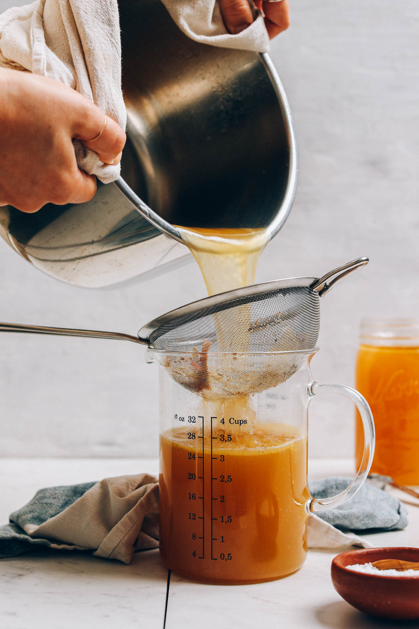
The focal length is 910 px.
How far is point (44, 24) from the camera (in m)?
0.646
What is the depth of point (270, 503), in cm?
63.8
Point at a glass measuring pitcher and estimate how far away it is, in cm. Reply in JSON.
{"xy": [242, 474], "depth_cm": 63.3}
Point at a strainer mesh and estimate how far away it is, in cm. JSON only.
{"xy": [238, 342], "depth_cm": 65.0}
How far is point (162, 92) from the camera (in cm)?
81.0
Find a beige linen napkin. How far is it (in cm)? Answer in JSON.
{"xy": [107, 519], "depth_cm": 69.8}
